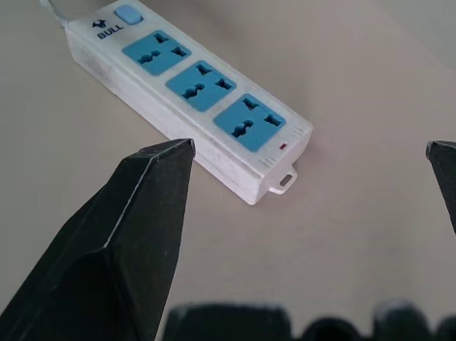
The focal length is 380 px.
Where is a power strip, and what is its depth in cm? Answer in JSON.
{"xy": [250, 138], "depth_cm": 23.8}
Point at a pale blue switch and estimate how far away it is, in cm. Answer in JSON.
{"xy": [127, 13], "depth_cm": 28.2}
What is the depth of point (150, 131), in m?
0.267
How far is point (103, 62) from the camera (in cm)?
26.3
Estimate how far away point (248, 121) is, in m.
0.248
